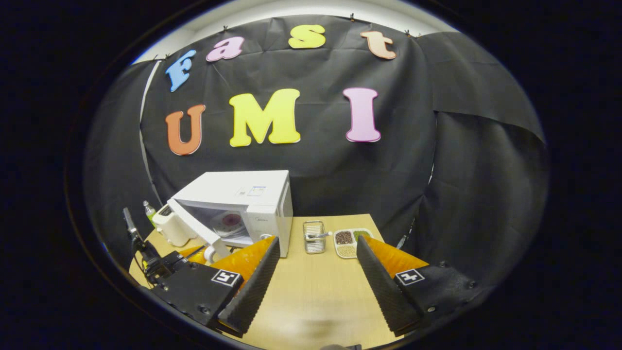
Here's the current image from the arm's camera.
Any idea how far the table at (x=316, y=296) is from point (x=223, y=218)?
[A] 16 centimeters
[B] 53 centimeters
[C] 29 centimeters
B
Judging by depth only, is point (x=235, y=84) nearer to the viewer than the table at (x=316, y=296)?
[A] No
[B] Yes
A
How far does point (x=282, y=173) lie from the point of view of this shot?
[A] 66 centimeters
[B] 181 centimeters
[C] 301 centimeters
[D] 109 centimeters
A
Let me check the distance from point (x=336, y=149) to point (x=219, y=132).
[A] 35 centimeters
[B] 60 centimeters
B
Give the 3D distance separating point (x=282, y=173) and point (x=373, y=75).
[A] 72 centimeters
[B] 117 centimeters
A
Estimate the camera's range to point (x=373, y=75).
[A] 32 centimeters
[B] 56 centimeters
B
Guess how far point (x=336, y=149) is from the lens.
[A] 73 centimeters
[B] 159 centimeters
A
